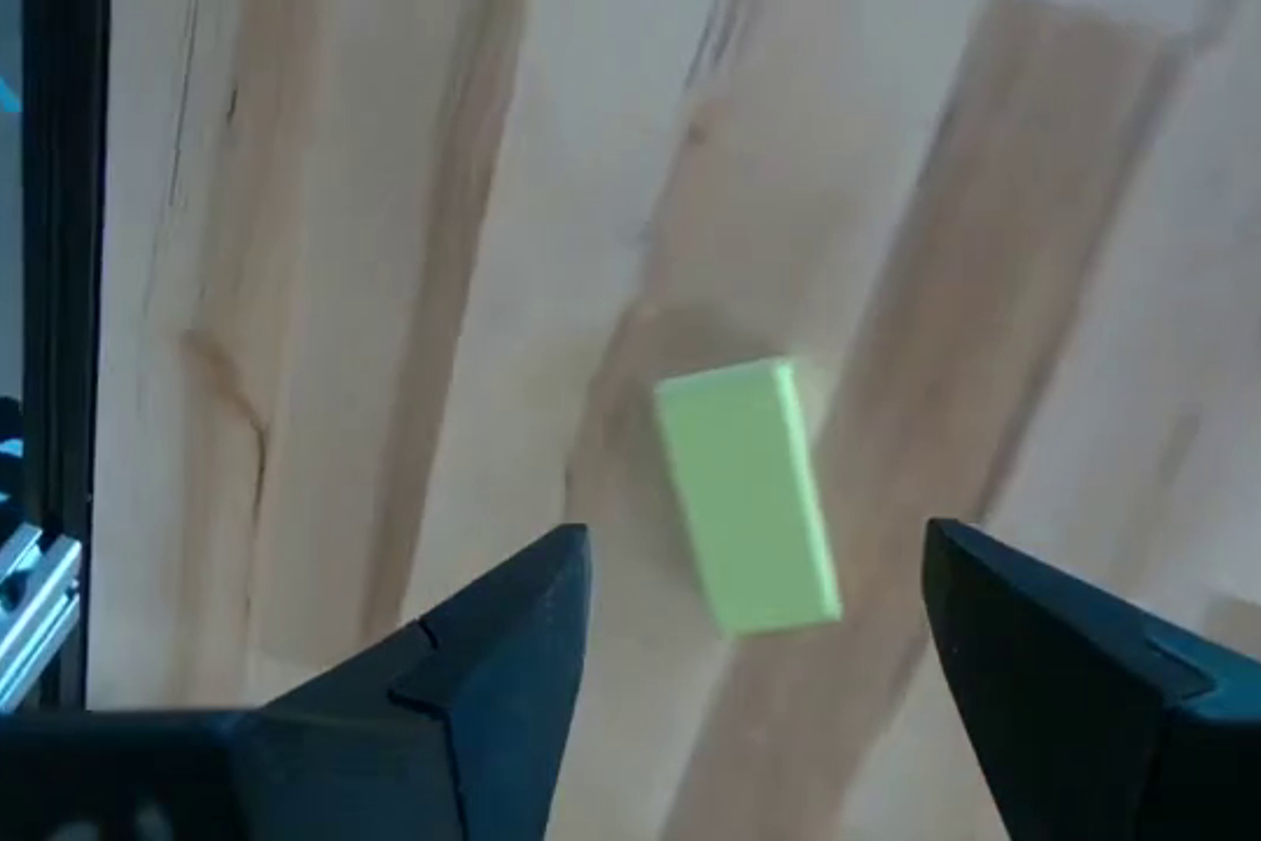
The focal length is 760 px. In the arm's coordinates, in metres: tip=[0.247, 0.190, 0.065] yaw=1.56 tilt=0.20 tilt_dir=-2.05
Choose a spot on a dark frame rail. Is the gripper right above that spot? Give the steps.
Dark frame rail: at (59, 351)
Going straight down, the gripper lands at: (790, 426)
Error right in the image ~ -0.189 m
Error up in the image ~ 0.012 m
Image right, in the arm's axes = (cos(yaw), sin(yaw)) = (cos(1.56), sin(1.56)) = (0.011, 1.000)
Image up, in the arm's axes = (-sin(yaw), cos(yaw)) = (-1.000, 0.011)
Move = error right * image right + error up * image up = -0.189 * (0.011, 1.000) + 0.012 * (-1.000, 0.011) = (-0.014, -0.189) m
Target = tip + move = (0.247, 0.190) + (-0.014, -0.189) = (0.233, 0.001) m
Length of the move = sqrt((-0.014)**2 + (-0.189)**2) = 0.190 m
Lined up (within 0.02 m)? 0.190 >= 0.02, so no
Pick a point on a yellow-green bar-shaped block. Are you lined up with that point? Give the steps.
Yellow-green bar-shaped block: at (746, 494)
Going straight down, the gripper lands at: (790, 426)
Error right in the image ~ -0.010 m
Error up in the image ~ -0.017 m
Image right, in the arm's axes = (cos(yaw), sin(yaw)) = (cos(1.56), sin(1.56)) = (0.011, 1.000)
Image up, in the arm's axes = (-sin(yaw), cos(yaw)) = (-1.000, 0.011)
Move = error right * image right + error up * image up = -0.010 * (0.011, 1.000) + (-0.017) * (-1.000, 0.011) = (0.017, -0.010) m
Target = tip + move = (0.247, 0.190) + (0.017, -0.010) = (0.264, 0.180) m
Length of the move = sqrt(0.017**2 + (-0.010)**2) = 0.01972 m
Lined up (within 0.02 m)? 0.01972 < 0.02, so yes
